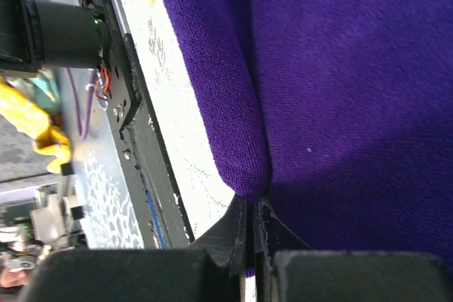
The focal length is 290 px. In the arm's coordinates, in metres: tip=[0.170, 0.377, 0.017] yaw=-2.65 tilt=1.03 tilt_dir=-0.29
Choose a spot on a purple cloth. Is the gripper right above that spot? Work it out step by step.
Purple cloth: pixel (365, 96)
Spot straight below the gripper: (259, 194)
Gap right in the image ≈ 0.053 m
Gap up in the image ≈ 0.051 m
Image right, in the arm's axes = (cos(yaw), sin(yaw)) = (cos(-2.65), sin(-2.65)) = (-0.882, -0.472)
Image up, in the arm's axes = (-sin(yaw), cos(yaw)) = (0.472, -0.882)
Move = gap right × image right + gap up × image up = 0.053 × (-0.882, -0.472) + 0.051 × (0.472, -0.882) = (-0.023, -0.070) m
Target = tip + move = (0.170, 0.377) + (-0.023, -0.070) = (0.147, 0.307) m
Distance to move = √((-0.023)² + (-0.070)²) = 0.074 m
Lined up (within 0.02 m)? 0.074 ≥ 0.02, so no
